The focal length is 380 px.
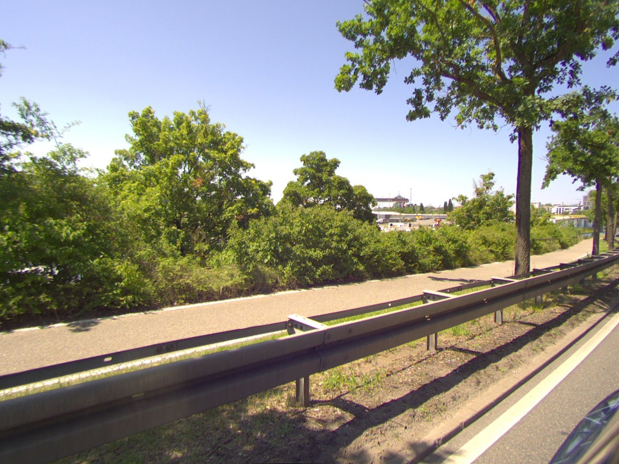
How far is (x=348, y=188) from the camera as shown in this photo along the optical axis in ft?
55.3

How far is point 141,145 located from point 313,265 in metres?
5.31

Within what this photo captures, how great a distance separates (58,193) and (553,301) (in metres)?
8.69

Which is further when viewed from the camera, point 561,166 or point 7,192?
point 561,166

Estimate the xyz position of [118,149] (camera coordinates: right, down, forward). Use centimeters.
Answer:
(-491, -205, 957)

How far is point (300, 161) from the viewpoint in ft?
61.2

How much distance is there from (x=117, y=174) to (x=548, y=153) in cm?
1894

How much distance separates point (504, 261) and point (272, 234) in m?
11.9

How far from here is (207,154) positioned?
8.82 metres

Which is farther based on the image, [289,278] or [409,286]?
[409,286]

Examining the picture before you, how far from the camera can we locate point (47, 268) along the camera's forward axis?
5.76 metres

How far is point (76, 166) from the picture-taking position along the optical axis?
6.03 metres

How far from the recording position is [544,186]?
55.5 feet

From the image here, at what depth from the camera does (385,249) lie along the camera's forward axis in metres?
10.7

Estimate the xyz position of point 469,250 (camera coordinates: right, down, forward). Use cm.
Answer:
(568, 62, 1404)

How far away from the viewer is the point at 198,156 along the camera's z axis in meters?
9.76

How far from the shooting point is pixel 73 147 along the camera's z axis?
572cm

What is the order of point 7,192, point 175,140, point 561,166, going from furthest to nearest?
point 561,166, point 175,140, point 7,192

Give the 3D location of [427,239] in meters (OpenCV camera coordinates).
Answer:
(3.76, 0.22, 12.51)

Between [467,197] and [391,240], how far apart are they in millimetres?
18286

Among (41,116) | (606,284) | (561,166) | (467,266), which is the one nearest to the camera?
(41,116)

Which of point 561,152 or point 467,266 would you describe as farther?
point 561,152

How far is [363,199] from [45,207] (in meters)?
15.0
